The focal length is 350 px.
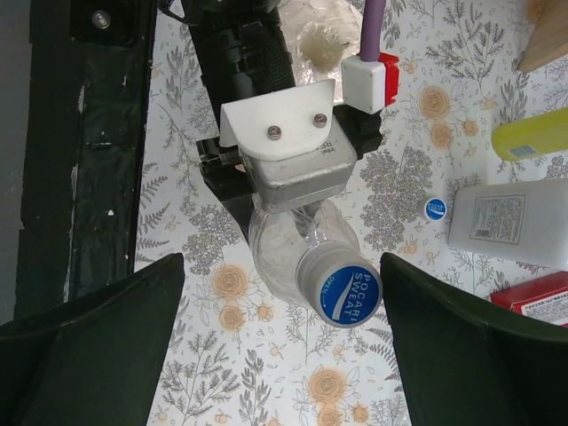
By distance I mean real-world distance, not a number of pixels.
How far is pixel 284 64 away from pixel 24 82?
13.25 inches

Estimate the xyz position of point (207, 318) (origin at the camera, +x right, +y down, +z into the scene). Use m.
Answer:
(-0.089, 0.117, 0.401)

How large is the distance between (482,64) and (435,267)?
25.7cm

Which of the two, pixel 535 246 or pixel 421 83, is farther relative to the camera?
pixel 421 83

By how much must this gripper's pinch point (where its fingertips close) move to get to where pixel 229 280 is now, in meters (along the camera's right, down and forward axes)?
(-0.062, 0.054, 0.254)

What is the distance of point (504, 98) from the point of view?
429 millimetres

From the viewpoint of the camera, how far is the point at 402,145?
1.372 feet

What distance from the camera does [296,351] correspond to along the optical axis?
1.352 feet

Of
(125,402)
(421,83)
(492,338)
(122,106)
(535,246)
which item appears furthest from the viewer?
(421,83)

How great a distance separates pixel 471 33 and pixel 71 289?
1.846 feet

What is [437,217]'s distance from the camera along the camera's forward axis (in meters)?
0.408

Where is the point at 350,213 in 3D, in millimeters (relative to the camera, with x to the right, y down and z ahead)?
(78, -4, 414)

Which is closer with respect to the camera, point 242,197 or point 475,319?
point 475,319

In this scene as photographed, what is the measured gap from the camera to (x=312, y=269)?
145mm

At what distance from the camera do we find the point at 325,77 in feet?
0.996

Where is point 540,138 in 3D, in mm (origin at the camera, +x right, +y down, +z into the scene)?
(270, -83, 364)

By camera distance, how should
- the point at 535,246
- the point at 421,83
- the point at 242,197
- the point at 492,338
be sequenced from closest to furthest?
the point at 492,338
the point at 242,197
the point at 535,246
the point at 421,83

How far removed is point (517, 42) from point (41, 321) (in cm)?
54.9

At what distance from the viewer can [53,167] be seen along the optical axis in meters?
0.382

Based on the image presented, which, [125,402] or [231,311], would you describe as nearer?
[125,402]

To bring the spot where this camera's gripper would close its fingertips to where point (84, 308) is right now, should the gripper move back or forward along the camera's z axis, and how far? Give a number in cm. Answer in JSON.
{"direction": "back", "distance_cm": 6.3}

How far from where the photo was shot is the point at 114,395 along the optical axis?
8.9 centimetres

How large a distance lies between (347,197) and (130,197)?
25.0 centimetres

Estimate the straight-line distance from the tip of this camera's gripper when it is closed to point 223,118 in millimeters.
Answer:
66

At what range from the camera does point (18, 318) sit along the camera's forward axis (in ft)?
1.253

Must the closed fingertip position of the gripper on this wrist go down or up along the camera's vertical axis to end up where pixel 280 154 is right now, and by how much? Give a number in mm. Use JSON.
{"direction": "up", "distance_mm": 43}

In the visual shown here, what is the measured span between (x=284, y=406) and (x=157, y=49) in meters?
0.438
